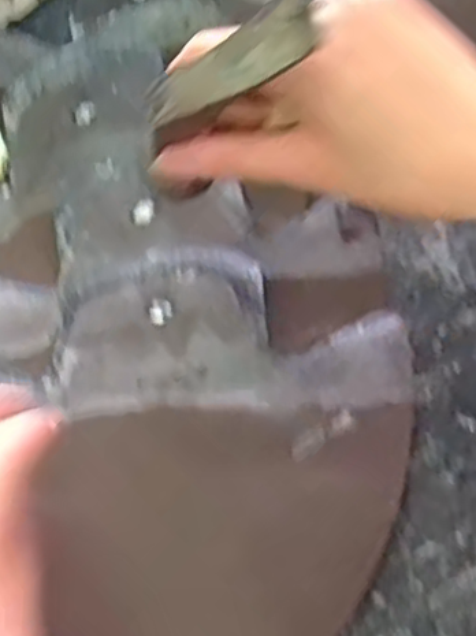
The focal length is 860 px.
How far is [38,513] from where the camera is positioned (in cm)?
30.9

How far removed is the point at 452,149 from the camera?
0.888 feet

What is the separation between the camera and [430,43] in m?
0.28

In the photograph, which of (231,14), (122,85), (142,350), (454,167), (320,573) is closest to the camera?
(454,167)

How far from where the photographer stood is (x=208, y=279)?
1.190ft

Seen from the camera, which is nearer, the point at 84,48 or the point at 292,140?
the point at 292,140

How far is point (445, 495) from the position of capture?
330mm

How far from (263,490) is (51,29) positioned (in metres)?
0.29

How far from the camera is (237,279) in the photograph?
363 mm

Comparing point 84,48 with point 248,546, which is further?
point 84,48

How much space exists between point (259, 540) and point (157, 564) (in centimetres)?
3.7

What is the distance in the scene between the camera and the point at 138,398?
34.0 centimetres

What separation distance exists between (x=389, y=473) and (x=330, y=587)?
0.05m

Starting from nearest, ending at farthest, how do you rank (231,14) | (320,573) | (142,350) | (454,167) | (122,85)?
(454,167) < (320,573) < (142,350) < (122,85) < (231,14)

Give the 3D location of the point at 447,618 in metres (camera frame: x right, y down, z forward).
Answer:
(0.069, 0.100, 0.305)

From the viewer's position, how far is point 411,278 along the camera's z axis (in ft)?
1.26

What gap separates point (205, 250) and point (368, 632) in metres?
0.16

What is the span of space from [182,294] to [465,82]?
5.59 inches

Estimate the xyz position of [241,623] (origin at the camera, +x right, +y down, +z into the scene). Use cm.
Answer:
(0.1, 10.2, 30.1)

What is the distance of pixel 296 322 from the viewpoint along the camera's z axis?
1.203ft

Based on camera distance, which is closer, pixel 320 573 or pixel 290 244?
pixel 320 573

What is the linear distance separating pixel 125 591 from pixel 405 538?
10.1 cm

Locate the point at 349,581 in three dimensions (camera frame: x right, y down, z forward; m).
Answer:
(0.038, 0.090, 0.310)
